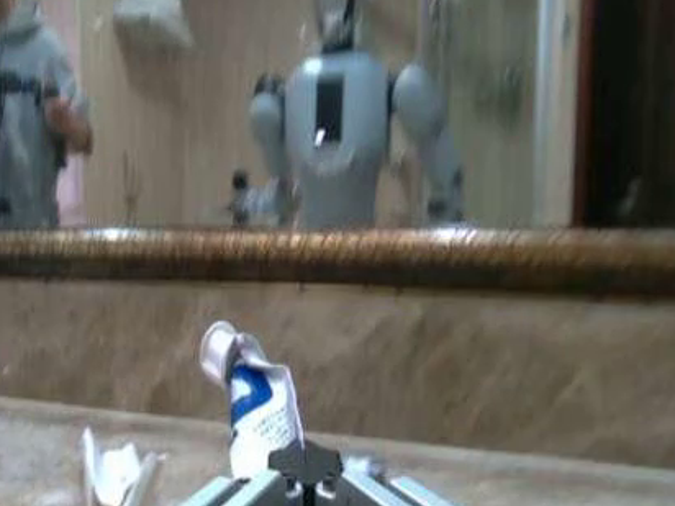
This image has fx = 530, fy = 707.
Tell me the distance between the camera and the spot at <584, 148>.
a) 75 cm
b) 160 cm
b) 160 cm
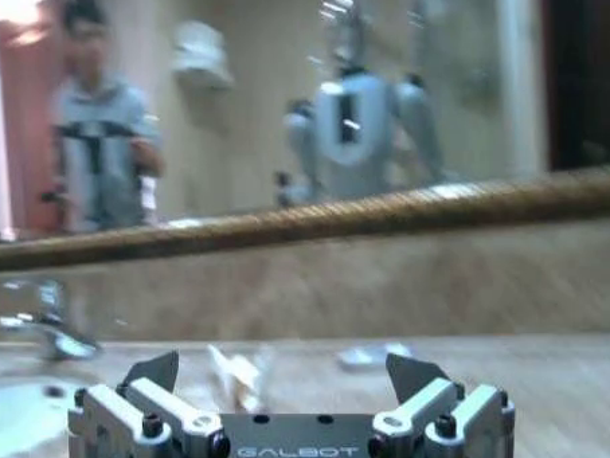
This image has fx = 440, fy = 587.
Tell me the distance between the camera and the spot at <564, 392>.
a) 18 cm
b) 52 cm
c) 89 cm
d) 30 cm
b) 52 cm
